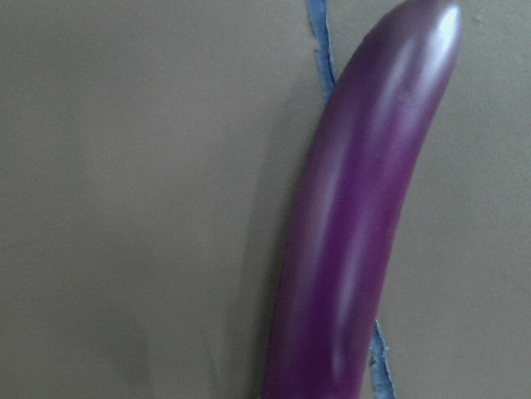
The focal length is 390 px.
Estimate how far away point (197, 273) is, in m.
0.166
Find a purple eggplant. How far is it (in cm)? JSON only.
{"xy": [375, 122], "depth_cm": 14.1}
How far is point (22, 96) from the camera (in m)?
0.167
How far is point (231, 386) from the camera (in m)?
0.165
